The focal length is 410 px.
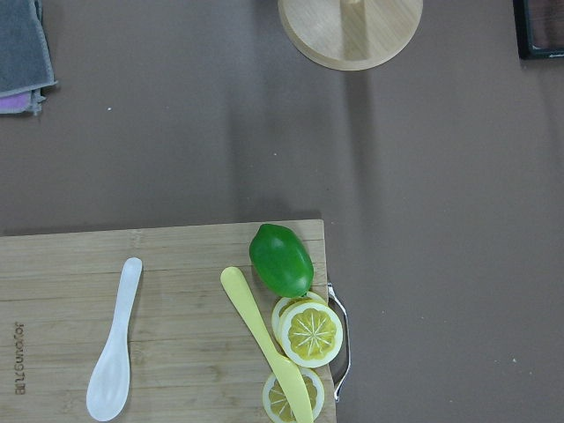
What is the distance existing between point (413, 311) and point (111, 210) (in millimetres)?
326

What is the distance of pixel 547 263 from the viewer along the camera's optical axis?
0.407 metres

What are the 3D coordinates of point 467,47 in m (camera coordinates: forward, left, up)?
(0.428, -0.194, 0.172)

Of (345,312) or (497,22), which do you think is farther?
(497,22)

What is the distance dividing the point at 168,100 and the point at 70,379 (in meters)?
0.298

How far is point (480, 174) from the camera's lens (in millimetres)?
417

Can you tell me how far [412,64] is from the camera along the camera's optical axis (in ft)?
1.406

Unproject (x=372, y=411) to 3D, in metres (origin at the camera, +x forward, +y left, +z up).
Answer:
(0.400, -0.088, -0.198)

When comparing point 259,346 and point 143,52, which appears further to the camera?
point 143,52

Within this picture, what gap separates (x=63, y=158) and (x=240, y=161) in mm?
187

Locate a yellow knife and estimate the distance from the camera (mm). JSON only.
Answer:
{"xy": [261, 339], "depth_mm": 387}

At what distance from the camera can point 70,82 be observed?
0.437 meters

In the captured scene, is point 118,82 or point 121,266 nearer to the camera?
point 121,266

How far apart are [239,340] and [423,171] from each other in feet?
0.824

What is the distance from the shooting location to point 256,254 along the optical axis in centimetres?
36.1

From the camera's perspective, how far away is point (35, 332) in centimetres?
40.3

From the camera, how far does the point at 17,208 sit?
0.428m

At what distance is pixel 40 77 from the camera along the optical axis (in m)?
0.430
